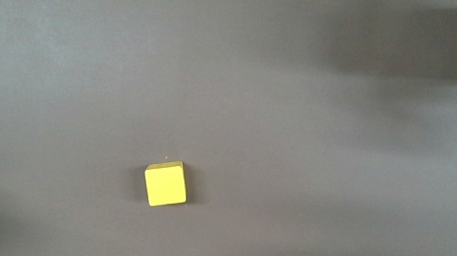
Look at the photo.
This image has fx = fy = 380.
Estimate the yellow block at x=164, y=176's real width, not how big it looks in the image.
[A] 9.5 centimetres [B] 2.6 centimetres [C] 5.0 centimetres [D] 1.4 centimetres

[C] 5.0 centimetres

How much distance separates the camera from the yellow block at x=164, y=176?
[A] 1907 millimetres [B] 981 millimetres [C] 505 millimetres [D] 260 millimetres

[C] 505 millimetres

